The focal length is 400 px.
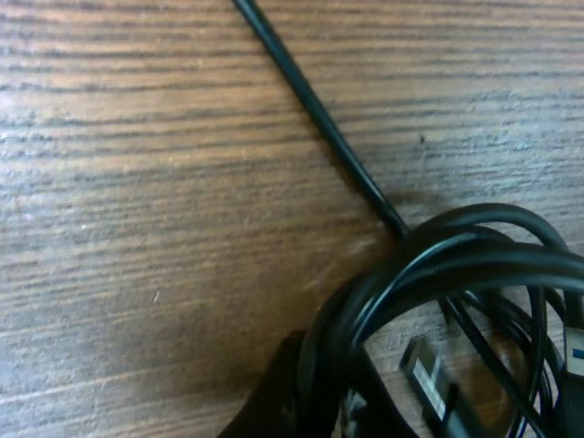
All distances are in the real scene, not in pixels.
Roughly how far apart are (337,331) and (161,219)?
1.76 inches

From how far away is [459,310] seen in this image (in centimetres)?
10.2

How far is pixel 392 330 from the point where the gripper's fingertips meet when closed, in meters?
0.022

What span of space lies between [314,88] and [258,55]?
0.044 feet

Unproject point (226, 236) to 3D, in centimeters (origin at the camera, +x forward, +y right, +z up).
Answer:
(8.9, -1.4, -0.4)

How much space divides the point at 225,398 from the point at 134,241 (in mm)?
45

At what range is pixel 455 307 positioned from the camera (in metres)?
0.102

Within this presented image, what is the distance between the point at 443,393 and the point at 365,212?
51mm

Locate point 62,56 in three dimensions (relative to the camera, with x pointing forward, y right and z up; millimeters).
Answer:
(76, -42, 30)

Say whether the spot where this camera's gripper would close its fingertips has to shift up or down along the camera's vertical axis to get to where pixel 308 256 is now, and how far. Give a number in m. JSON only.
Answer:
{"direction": "up", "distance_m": 0.025}

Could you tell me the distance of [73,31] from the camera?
0.075m

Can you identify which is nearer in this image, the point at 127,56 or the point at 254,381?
the point at 127,56

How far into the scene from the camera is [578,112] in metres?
0.100

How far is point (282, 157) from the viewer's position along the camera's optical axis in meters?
0.088

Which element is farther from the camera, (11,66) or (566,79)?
(566,79)

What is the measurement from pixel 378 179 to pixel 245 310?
1.75 inches

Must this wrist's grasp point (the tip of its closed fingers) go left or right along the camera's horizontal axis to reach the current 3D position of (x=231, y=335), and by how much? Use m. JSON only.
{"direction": "left", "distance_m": 0.021}

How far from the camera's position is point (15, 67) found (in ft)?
0.247

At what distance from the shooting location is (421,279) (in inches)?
3.40

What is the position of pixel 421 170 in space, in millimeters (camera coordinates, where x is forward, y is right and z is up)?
(95, 32, 12)

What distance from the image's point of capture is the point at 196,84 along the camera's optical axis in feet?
0.267

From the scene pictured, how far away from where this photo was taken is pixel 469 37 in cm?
9.0

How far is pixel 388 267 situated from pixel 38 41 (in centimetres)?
8.0

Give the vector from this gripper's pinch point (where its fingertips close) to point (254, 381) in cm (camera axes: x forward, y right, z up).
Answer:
(0.4, -1.6, -0.6)
